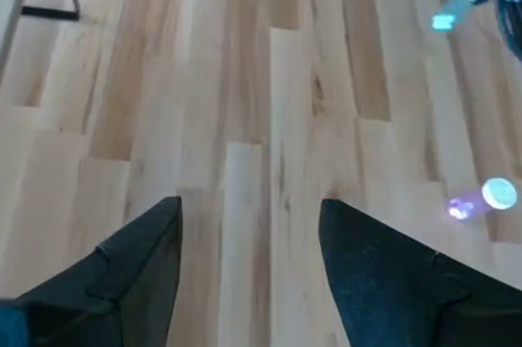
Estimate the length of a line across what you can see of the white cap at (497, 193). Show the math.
Physical size: about 3.0 cm
Edge pixels: (482, 193), (517, 193)
Size in the image = 517 - 482 = 35 px
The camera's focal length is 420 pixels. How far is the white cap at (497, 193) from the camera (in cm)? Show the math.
Depth = focal length * physical size / size in the image = 420 * 3.0 / 35 = 36.0 cm
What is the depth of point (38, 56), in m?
0.41
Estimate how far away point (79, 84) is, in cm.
40.2
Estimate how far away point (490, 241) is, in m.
0.41
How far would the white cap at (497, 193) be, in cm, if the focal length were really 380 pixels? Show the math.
Depth = focal length * physical size / size in the image = 380 * 3.0 / 35 = 32.6 cm
